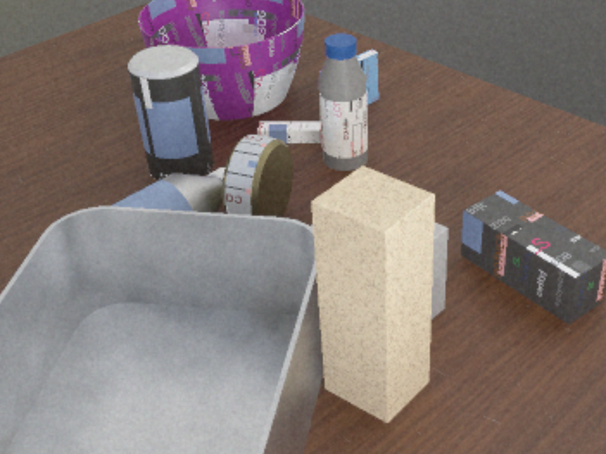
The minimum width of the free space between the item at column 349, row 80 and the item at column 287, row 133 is 0.013 m.
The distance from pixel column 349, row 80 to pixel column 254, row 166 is 0.146 m.
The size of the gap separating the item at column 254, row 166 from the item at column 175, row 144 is 0.069 m.
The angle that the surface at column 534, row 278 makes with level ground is 90°.
